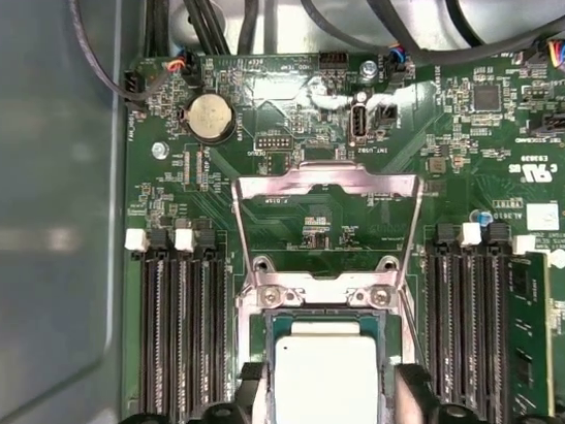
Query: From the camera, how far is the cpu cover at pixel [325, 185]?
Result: 181 mm
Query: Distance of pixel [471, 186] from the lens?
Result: 175 mm
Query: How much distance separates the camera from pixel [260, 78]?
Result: 185 mm
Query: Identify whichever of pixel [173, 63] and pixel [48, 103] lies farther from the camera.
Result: pixel [173, 63]
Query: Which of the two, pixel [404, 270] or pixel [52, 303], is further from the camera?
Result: pixel [404, 270]
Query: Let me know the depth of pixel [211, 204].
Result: 184 mm
